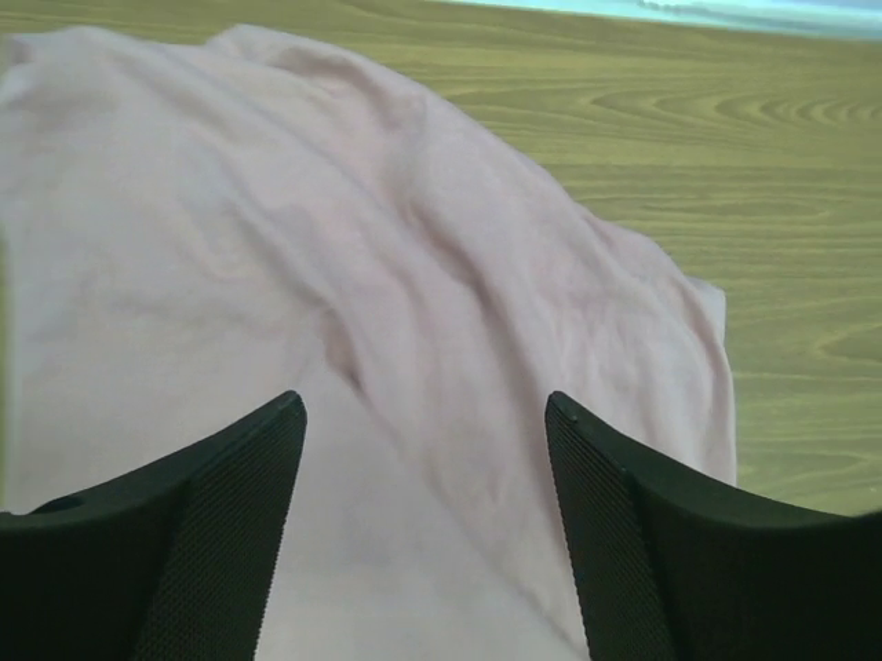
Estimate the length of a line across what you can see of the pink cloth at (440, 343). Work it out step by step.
Physical span ≈ 40.2 cm
Endpoints: (13, 343), (721, 343)
Apparent span = 721 − 13 = 708 px
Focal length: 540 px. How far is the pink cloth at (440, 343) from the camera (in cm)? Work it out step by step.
Distance = focal length × physical span ÷ apparent span = 540 × 40.2 ÷ 708 = 30.7 cm
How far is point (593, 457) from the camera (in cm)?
10.5
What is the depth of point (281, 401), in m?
0.135
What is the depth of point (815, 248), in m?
0.364
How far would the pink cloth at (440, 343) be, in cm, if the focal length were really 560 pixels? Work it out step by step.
Distance = focal length × physical span ÷ apparent span = 560 × 40.2 ÷ 708 = 31.8 cm
